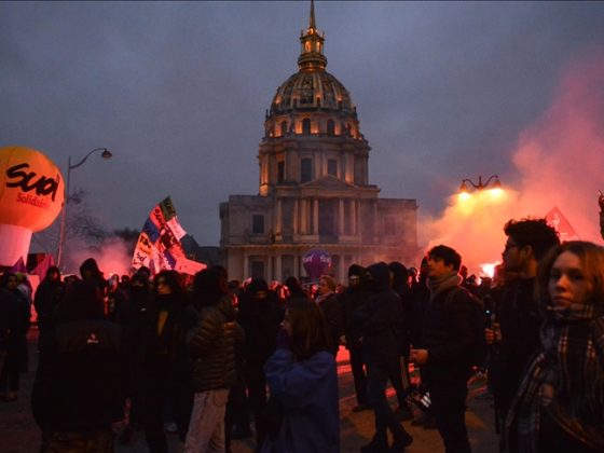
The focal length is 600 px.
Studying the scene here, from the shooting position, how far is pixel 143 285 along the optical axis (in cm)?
749

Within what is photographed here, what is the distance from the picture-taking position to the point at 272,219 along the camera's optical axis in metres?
70.9

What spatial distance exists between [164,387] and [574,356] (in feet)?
14.0

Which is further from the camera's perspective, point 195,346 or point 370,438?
point 370,438

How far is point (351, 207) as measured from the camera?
230ft

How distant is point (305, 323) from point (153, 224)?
462 inches

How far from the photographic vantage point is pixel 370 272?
286 inches

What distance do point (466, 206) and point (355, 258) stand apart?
4707 cm

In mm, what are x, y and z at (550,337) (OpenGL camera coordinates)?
(1116, -496, -2693)

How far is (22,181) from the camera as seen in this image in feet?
59.0

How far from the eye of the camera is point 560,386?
259cm

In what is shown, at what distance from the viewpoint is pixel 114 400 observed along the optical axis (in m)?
4.29

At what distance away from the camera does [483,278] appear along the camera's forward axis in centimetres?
1168

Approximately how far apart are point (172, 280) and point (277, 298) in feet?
11.2

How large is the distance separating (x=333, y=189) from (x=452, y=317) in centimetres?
6522

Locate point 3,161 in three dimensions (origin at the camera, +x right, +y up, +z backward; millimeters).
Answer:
(-8795, 1925, -17989)

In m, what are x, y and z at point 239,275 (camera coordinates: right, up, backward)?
(-7.09, -5.61, -69.26)

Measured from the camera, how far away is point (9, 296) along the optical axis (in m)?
8.14

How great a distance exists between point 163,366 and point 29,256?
1843 cm

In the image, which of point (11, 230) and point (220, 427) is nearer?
point (220, 427)

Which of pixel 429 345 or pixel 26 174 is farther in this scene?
pixel 26 174

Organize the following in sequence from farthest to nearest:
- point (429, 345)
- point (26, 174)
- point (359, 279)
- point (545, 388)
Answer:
1. point (26, 174)
2. point (359, 279)
3. point (429, 345)
4. point (545, 388)

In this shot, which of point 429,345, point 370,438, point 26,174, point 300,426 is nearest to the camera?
point 300,426
